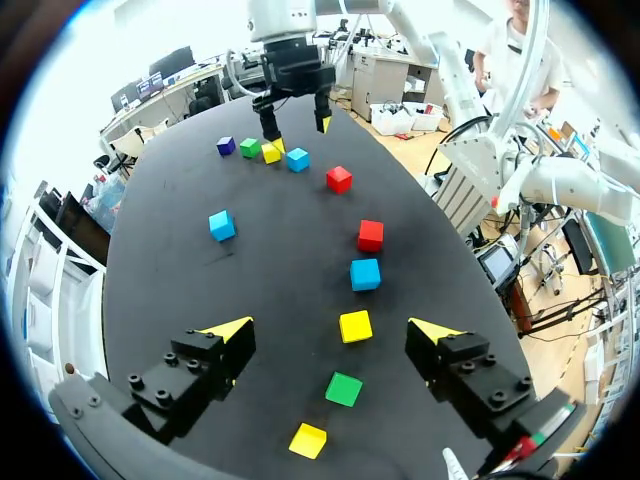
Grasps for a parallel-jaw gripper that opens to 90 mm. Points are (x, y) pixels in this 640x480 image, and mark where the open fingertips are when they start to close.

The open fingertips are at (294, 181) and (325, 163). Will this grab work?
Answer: No

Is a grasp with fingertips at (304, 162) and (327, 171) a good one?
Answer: No

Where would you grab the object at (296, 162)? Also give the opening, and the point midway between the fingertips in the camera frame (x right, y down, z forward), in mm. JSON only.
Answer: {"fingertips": [[282, 172], [313, 156]], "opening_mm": 72, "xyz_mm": [-58, -151, 373]}

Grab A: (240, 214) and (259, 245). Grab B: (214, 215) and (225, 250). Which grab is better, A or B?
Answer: B

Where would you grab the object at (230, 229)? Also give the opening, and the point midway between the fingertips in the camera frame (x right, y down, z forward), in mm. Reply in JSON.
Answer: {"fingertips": [[209, 235], [240, 222]], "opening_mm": 55, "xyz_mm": [-164, -24, 299]}

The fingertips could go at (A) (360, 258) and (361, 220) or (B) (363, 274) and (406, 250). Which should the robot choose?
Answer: A

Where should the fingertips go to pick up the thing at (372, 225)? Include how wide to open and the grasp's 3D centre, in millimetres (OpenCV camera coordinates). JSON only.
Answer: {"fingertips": [[350, 236], [386, 242]], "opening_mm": 52, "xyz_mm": [55, -7, 293]}

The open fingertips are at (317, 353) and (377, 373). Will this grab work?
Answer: No

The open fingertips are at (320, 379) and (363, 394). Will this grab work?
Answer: Yes

